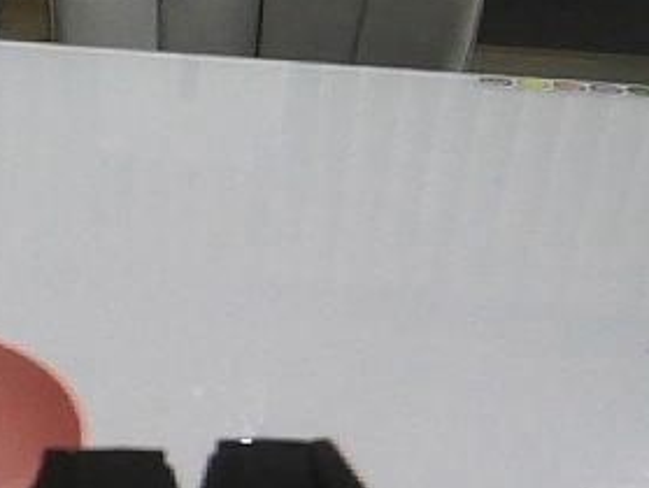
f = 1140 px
- Is it the case that the point at x=91, y=147 is closer to the camera than the point at x=350, y=356?
- no
- Need the camera-distance difference: the point at x=40, y=49 minus the point at x=147, y=159. Measure in meters.
- 0.177 m
- I need the actual distance from the point at x=361, y=168 to the point at x=147, y=159, not the on-screen one. Measure in meters.
- 0.133 m
- Determine whether the point at x=361, y=168 or the point at x=452, y=400 is closer to the camera.
- the point at x=452, y=400
- More than 0.98 m between the camera and the point at x=538, y=175?
- no
